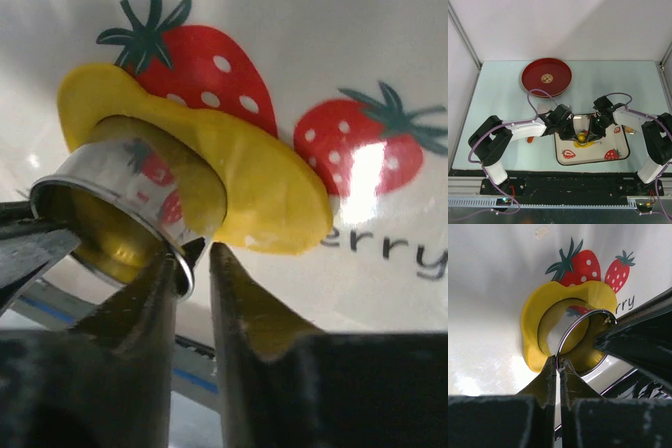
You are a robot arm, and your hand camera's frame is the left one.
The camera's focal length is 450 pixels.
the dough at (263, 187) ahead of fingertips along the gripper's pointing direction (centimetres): 0.8
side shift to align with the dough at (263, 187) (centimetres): 2.1 right
